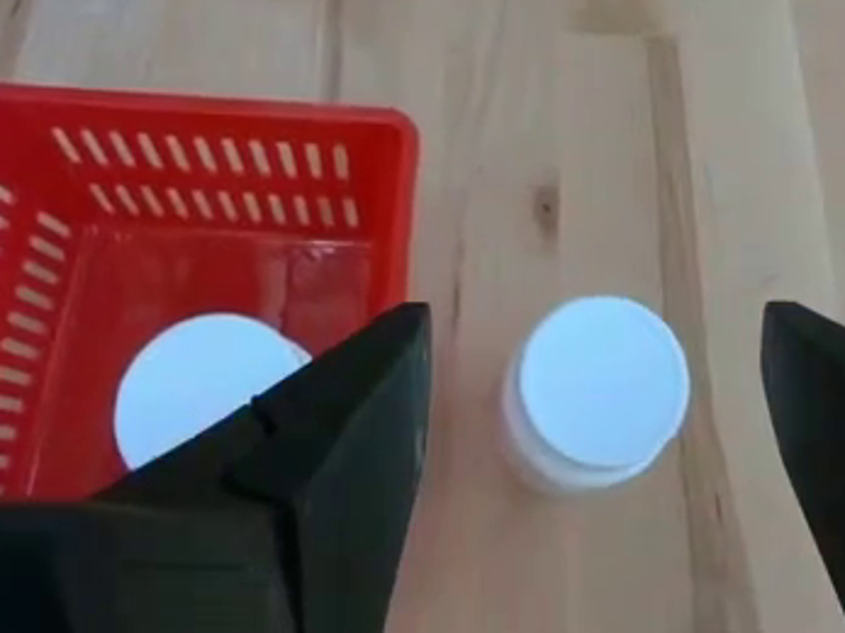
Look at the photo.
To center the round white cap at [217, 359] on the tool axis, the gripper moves 7 cm to the left and 3 cm down.
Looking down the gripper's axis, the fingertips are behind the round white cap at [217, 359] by 4 cm.
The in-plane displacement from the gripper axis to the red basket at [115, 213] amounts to 14 cm to the left and 3 cm down.
